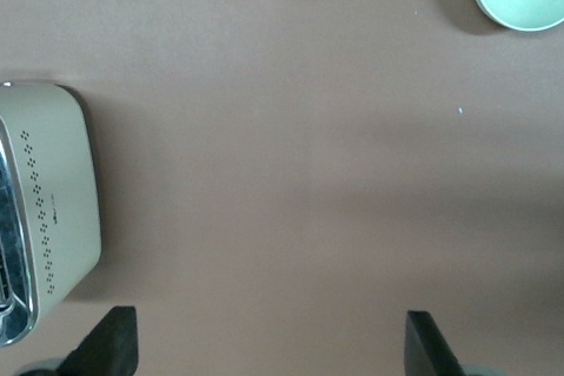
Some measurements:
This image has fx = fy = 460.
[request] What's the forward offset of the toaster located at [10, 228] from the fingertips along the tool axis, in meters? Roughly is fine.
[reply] 0.25 meters
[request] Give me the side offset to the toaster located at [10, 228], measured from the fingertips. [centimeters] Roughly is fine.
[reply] 26 centimeters left
